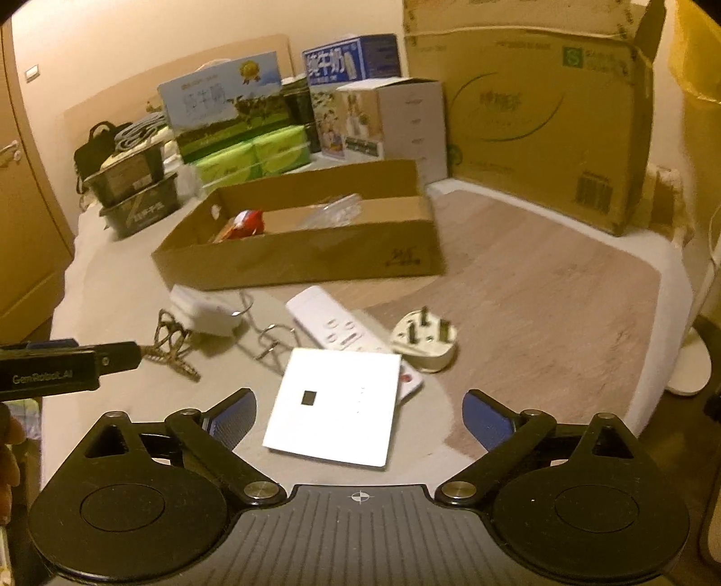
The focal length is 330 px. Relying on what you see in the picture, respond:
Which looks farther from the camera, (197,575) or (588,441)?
(588,441)

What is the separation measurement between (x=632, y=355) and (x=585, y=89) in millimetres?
323

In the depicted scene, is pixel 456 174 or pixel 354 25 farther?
pixel 354 25

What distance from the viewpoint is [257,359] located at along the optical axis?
293 millimetres

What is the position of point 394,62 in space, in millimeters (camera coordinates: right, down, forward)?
(66, -476, 514)

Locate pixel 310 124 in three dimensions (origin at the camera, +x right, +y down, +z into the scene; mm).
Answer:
(-123, -467, 741)

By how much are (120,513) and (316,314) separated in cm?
26.2

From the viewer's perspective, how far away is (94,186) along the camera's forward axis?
20.55 inches

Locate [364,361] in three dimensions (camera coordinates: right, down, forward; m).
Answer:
(0.003, 0.036, 0.251)

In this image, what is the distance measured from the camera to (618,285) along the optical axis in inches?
11.46

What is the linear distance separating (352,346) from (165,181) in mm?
625

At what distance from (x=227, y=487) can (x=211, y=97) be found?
2.489 feet

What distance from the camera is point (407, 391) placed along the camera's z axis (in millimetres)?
242

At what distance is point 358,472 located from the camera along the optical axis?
20.5 centimetres

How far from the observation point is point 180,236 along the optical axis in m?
0.412

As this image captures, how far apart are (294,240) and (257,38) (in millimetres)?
1881

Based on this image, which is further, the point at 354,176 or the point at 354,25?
the point at 354,25

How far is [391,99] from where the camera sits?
422mm

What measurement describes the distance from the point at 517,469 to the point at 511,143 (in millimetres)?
496

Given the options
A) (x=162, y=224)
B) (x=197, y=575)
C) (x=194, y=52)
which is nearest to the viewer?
(x=197, y=575)

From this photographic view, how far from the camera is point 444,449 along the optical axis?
20.7 cm

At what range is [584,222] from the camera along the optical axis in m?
0.393

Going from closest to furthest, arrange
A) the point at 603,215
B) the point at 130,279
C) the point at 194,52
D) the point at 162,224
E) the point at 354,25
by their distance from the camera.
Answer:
the point at 603,215 < the point at 130,279 < the point at 162,224 < the point at 354,25 < the point at 194,52
